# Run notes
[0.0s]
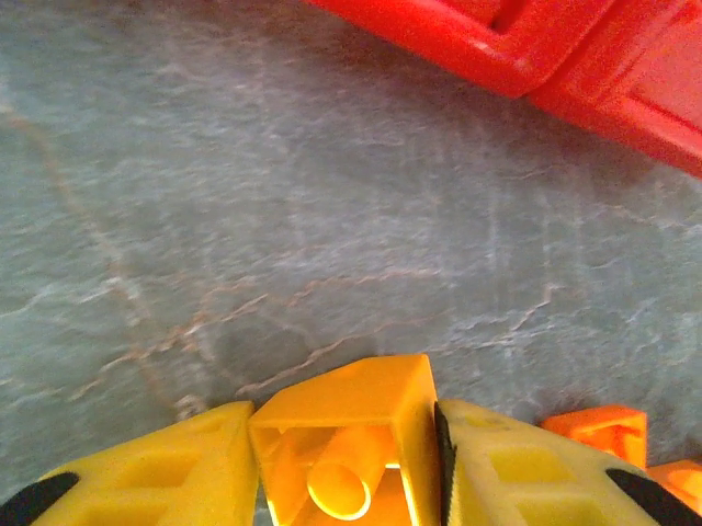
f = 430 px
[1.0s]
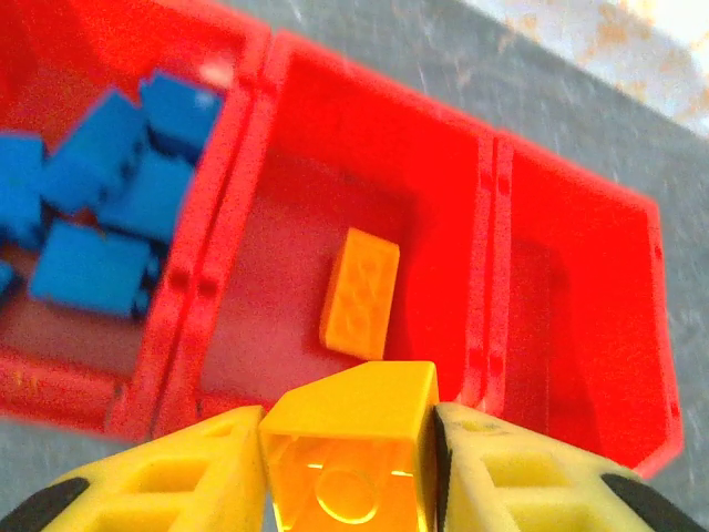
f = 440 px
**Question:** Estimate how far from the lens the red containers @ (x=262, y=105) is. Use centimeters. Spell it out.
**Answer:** eighteen centimetres

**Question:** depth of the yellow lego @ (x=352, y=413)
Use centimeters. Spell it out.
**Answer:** eight centimetres

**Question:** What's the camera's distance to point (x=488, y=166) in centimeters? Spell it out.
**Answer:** twenty-two centimetres

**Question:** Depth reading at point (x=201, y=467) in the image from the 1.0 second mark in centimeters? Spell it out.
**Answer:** seven centimetres

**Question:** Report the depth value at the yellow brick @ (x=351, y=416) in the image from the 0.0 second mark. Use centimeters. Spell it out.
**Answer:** seven centimetres

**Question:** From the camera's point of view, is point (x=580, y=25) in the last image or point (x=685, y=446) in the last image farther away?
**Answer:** point (x=580, y=25) in the last image

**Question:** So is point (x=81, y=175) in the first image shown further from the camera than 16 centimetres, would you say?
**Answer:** no

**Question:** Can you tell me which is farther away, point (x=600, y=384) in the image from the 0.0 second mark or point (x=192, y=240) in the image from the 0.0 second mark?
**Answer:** point (x=600, y=384) in the image from the 0.0 second mark

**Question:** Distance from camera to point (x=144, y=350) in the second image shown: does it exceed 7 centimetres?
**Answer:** yes

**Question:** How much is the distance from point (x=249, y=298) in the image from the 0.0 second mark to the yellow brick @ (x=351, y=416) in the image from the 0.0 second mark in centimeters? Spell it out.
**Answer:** three centimetres

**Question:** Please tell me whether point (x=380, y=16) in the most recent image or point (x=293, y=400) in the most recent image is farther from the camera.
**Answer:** point (x=380, y=16) in the most recent image

